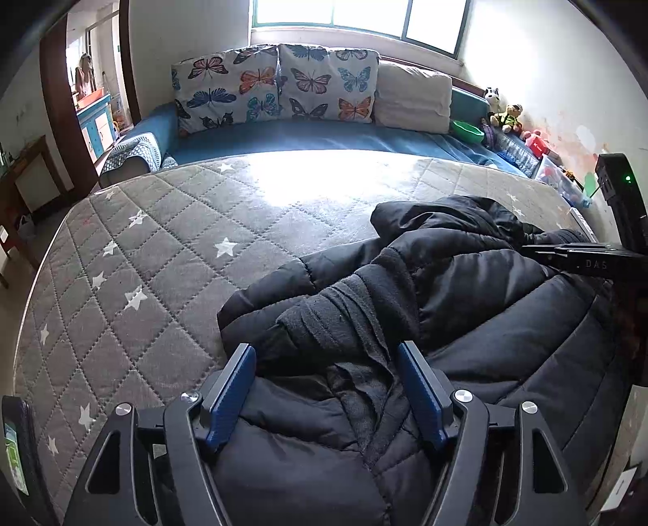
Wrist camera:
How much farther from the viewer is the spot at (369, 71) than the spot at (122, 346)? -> 101.8 cm
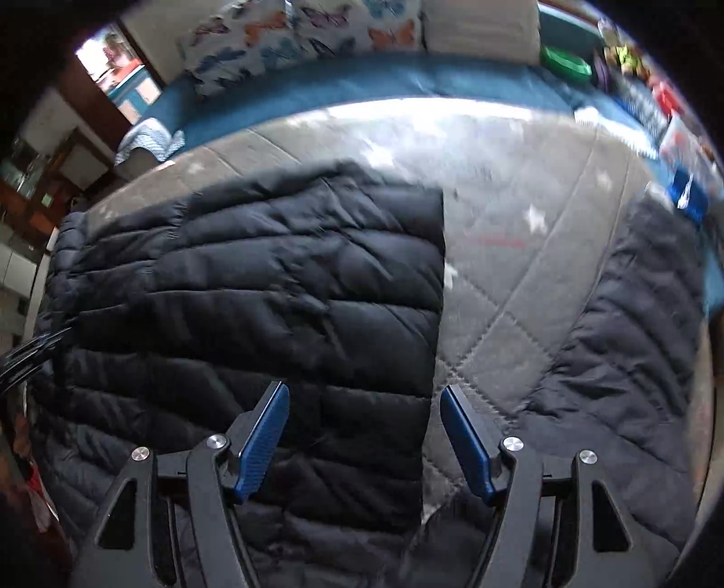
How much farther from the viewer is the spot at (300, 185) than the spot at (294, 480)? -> 6.1 cm
